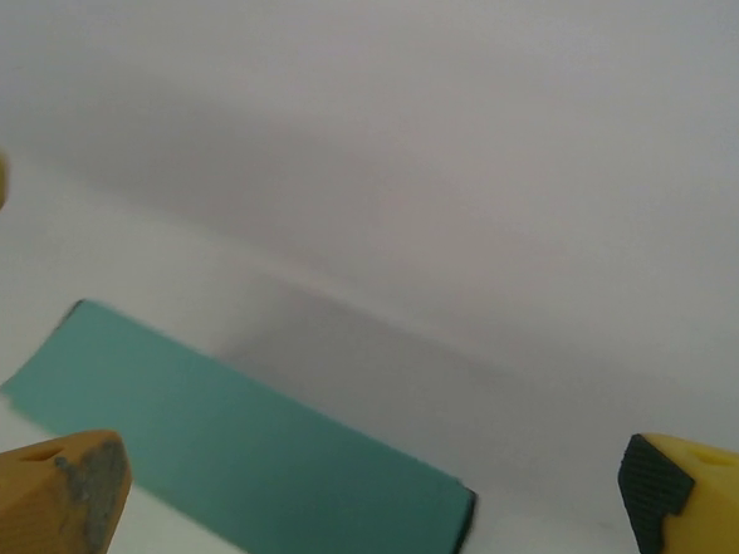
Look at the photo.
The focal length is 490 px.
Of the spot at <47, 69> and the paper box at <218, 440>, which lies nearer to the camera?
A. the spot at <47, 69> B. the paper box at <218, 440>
B
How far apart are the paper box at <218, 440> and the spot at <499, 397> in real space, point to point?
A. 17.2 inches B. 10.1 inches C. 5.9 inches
C
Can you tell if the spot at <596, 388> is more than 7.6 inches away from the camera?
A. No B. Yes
B
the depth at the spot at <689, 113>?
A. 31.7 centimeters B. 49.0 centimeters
A
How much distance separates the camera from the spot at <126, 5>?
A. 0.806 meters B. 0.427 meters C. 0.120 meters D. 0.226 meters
B
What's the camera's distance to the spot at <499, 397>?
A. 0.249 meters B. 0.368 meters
A
